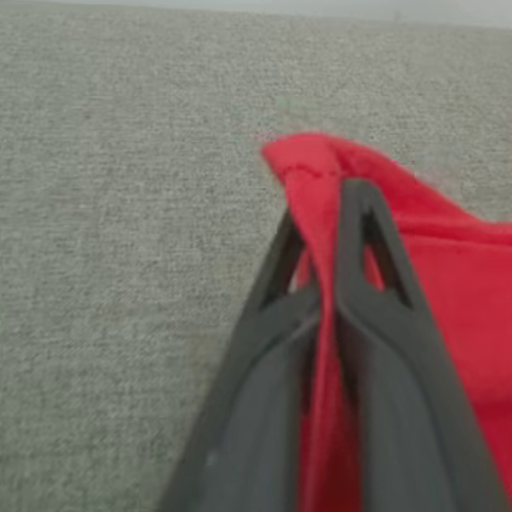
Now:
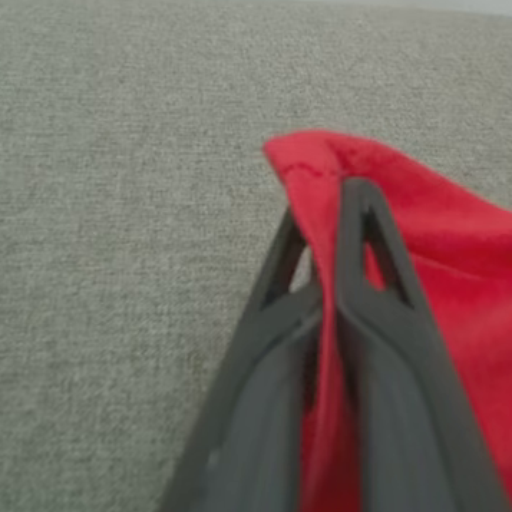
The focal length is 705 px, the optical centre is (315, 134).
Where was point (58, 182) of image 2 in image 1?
[14, 238]
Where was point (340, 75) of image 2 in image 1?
[321, 104]
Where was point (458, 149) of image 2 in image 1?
[445, 187]
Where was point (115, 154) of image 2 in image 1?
[77, 202]
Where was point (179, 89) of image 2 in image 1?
[150, 124]
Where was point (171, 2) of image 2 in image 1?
[144, 22]
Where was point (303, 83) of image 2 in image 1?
[282, 114]
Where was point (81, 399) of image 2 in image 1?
[31, 498]
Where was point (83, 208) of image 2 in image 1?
[41, 268]
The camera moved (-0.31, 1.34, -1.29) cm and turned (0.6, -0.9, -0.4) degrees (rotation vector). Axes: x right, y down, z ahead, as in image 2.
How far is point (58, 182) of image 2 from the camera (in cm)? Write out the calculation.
Same point in image 1: (14, 238)
Lens distortion: small
Corrected for the turn = (14, 238) rotated by (-0.6, 0.9, 0.4) degrees = (26, 243)
Shift in y = 243 - 182 = 61 px
Pixels from centre = 243 - 134 = 109 px
Depth = (focal length * move down - pixels from centre * move ahead) / shift = (705 * 1.34 - 109 * (-1.29)) / 61 = (944.7 - (-140.61)) / 61 = 1085.31 / 61 = 17.8 cm
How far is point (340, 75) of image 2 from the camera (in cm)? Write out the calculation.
Same point in image 1: (321, 104)
Lens distortion: small
Corrected for the turn = (321, 104) rotated by (-0.6, 0.9, 0.4) degrees = (332, 111)
Shift in y = 111 - 75 = 36 px
Pixels from centre = 111 - 134 = -23 px
Depth = (focal length * move down - pixels from centre * move ahead) / shift = (705 * 1.34 - (-23) * (-1.29)) / 36 = (944.7 - 29.67) / 36 = 915.03 / 36 = 25.4 cm
